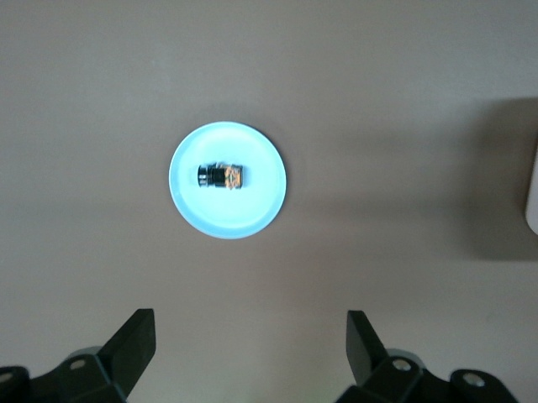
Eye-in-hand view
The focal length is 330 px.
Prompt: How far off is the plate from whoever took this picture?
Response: approximately 534 mm

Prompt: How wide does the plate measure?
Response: approximately 186 mm

